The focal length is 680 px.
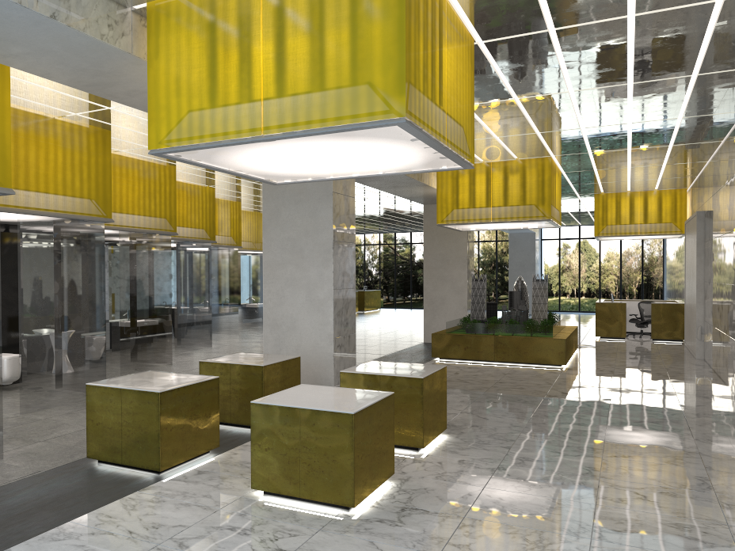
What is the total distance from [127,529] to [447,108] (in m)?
6.02

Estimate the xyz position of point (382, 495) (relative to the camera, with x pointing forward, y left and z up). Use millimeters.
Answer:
(8393, -160, -2656)

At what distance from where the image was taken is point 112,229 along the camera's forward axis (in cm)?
1650

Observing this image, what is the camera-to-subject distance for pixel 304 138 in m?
7.41

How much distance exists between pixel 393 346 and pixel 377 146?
18.4 metres

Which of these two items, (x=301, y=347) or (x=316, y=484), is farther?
(x=301, y=347)

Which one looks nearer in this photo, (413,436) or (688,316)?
(413,436)

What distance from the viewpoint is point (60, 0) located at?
6.67 m

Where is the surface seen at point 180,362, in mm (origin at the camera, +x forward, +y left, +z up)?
(19946, 5616, -2654)

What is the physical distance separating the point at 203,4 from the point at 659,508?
7679 millimetres

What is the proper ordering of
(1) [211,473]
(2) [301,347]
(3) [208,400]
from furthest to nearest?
(2) [301,347] → (3) [208,400] → (1) [211,473]

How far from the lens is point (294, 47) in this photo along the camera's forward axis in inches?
281

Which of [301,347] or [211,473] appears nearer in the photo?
[211,473]

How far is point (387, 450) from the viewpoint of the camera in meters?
8.75

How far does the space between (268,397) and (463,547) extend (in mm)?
2741

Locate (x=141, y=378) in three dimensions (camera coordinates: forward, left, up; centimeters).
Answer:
(938, 323, -151)

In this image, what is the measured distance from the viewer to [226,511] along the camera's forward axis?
7.42 meters

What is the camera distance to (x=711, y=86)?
13638 mm

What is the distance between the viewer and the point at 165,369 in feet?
60.2

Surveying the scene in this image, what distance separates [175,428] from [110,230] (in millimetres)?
10728

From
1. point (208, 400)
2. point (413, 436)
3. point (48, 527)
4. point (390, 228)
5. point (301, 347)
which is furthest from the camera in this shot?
point (390, 228)

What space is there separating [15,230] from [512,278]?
38.3m

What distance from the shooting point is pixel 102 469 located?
868 cm
